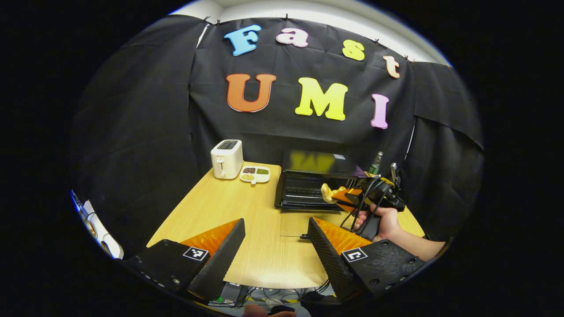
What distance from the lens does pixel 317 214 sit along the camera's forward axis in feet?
1.55

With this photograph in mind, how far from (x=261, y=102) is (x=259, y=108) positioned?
4.4 centimetres

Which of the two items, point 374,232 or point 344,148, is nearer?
point 374,232

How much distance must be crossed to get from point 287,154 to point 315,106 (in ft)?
1.45

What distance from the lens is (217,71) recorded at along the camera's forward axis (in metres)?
0.59

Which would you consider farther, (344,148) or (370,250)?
(344,148)

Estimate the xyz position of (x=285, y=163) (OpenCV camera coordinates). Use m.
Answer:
(0.012, 0.000, 0.452)

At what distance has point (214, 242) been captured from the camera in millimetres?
85

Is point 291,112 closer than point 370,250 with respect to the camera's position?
No

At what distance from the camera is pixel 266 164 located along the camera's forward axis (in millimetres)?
773

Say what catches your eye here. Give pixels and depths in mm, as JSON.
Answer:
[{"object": "white toaster", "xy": [227, 158], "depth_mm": 545}, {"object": "electric oven", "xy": [308, 185], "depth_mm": 544}, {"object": "divided snack dish", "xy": [254, 174], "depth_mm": 642}]

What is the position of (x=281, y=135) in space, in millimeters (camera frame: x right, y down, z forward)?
(2, -184, 808)

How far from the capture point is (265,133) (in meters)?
0.80

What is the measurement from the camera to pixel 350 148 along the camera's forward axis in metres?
0.85

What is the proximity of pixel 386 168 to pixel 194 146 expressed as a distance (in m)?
1.40

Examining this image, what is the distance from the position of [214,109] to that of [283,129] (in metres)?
0.43

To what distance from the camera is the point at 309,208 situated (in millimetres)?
470

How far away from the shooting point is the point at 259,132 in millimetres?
792
